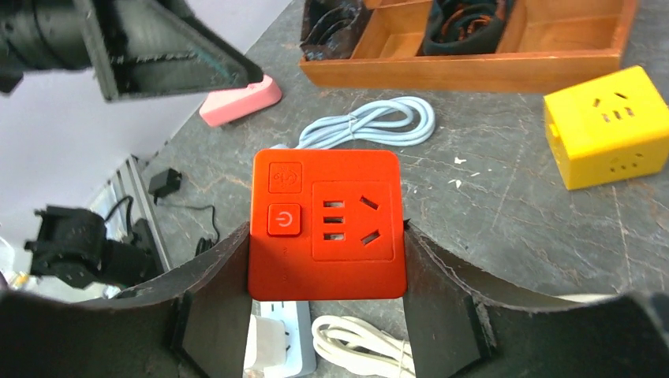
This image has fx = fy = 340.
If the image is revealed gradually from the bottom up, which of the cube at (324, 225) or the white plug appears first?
the white plug

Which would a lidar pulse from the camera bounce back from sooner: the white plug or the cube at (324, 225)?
the cube

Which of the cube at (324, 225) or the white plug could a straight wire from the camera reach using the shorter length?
the cube

